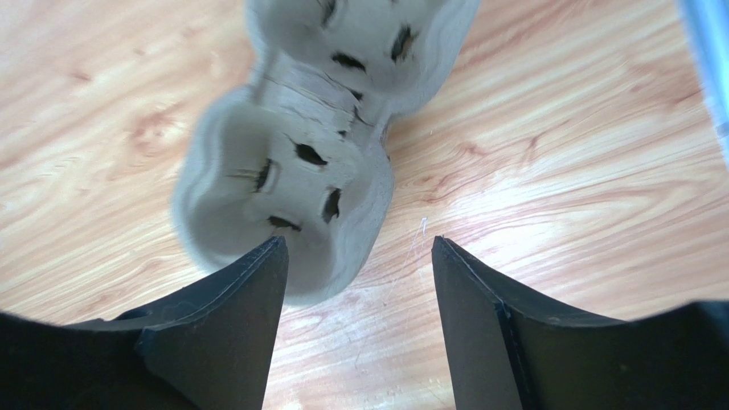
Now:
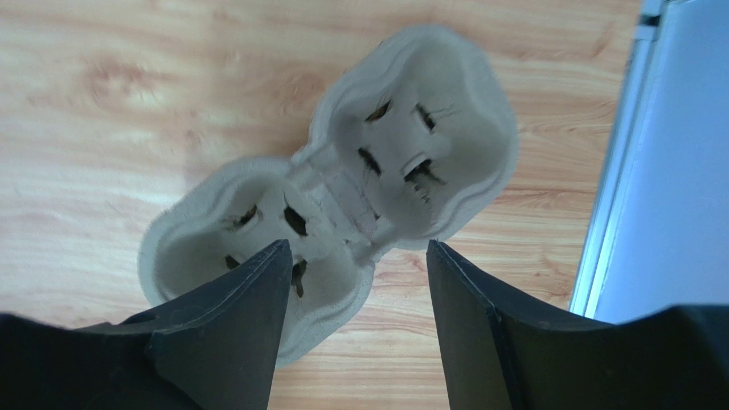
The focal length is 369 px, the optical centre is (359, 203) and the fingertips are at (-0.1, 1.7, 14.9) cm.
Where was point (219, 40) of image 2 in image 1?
[197, 52]
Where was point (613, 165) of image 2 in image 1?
out of view
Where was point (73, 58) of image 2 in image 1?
[118, 131]
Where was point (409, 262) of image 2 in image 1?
[464, 153]
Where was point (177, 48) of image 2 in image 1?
[174, 79]
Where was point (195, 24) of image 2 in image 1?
[176, 51]
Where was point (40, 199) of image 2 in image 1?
[145, 250]
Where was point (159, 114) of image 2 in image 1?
[186, 138]
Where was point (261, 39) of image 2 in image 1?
[224, 29]
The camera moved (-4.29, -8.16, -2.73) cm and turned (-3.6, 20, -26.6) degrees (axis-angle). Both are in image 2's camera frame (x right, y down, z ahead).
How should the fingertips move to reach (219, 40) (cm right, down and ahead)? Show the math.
In image 1: (197, 52)
Lens distortion: small
Corrected for the turn = (197, 52) rotated by (3.6, -20, 26.6) degrees = (128, -118)
Parallax in y = -118 - 40 = -158 px
Pixels from centre = -118 - 203 = -321 px
Depth = (focal length * move down - pixels from centre * move ahead) / parallax = (369 * (-8.16) - (-321) * (-2.73)) / (-158) = (-3011.04 - 876.33) / (-158) = -3887.37 / (-158) = 24.6 cm
Right of the camera: about -9.5 cm
Down from the camera: about -11.0 cm
Offset = (right, down, depth) - fingertips = (-9.5, -11.0, 24.6) - (-0.1, 1.7, 14.9) = (-9.4, -12.7, 9.7) cm
Between the fingers? no
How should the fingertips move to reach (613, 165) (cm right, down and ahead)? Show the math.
In image 1: out of view, so can't triangulate
Depth: about 30.1 cm
Right of the camera: about 21.0 cm
Down from the camera: about -3.1 cm
Offset = (right, down, depth) - fingertips = (21.0, -3.1, 30.1) - (-0.1, 1.7, 14.9) = (21.1, -4.8, 15.2) cm
Between the fingers? no
